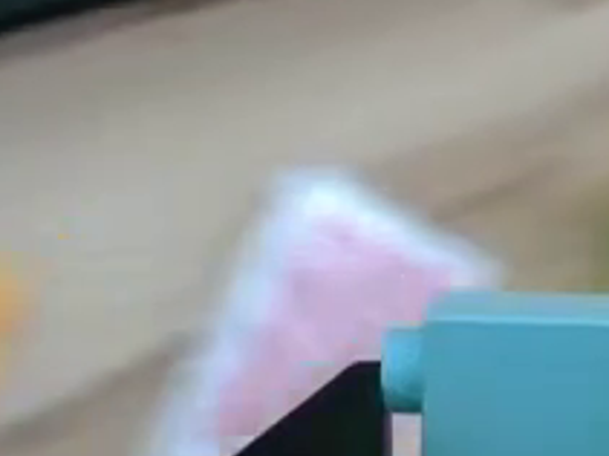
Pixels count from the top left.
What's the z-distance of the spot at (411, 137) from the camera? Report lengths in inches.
The spot at (411, 137) sits about 12.2 in away.
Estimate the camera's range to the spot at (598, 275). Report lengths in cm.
About 31.9 cm from the camera.
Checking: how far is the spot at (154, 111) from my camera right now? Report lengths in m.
0.282 m.
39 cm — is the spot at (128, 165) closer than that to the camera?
yes
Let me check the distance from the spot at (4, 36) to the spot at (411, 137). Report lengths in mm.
The distance is about 121 mm.
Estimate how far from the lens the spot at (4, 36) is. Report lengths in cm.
Depth: 27.4 cm.
